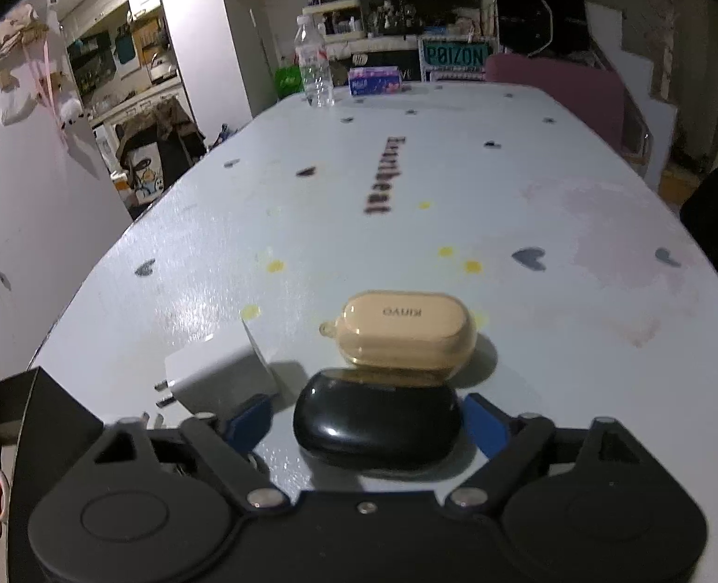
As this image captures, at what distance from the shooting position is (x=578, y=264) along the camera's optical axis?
0.757ft

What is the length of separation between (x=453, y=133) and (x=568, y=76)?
1310mm

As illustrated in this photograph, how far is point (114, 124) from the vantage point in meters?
1.931

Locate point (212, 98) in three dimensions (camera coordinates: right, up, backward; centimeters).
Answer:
(-89.1, 118.4, -173.8)

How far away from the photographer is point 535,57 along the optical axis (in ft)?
3.884

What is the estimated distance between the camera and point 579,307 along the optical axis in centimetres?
20.1

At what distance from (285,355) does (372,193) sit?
0.204 meters

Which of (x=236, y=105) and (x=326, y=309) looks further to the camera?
(x=236, y=105)

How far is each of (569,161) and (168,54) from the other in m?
2.539

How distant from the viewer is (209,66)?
1.584 metres

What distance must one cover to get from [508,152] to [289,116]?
47.0cm

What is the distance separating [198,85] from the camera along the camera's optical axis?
168.0 cm

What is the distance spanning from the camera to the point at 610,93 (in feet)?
3.694

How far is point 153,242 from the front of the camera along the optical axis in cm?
35.6

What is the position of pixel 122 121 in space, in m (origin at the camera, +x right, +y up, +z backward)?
(-0.904, 0.663, -0.978)

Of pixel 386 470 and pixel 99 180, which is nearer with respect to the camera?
pixel 386 470

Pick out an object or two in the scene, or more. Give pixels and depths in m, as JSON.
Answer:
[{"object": "table", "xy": [410, 199], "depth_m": 0.325}, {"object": "black case", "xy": [377, 427], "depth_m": 0.139}]

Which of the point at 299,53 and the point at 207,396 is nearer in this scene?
the point at 207,396
